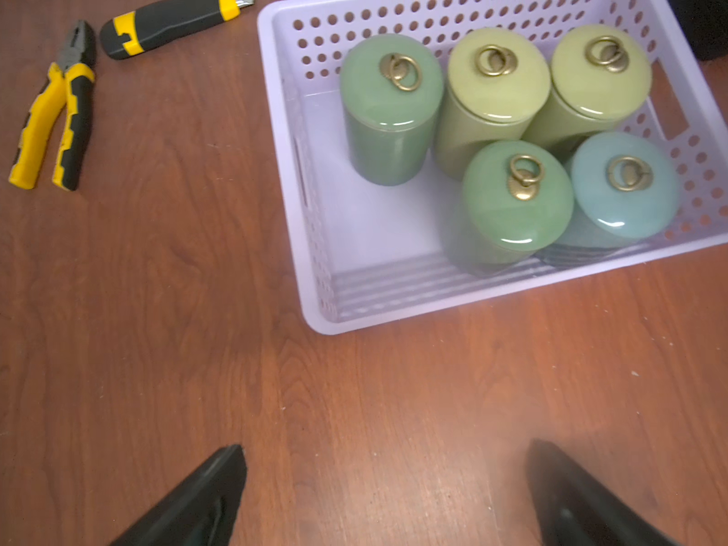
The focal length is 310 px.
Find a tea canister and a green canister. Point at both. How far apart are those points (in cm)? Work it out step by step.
Tea canister: pixel (496, 95), depth ~ 22.7 cm
Green canister: pixel (390, 73), depth ~ 22.0 cm
Offset across the image ~ 8.0 cm
Depth offset = 22.7 - 22.0 = 0.7 cm
Distance = sqrt(offset across the image**2 + depth offset**2) = sqrt(8.0**2 + 0.7**2) = 8.0 cm
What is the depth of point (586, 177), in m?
0.219
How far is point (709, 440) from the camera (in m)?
0.270
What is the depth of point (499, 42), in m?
0.235
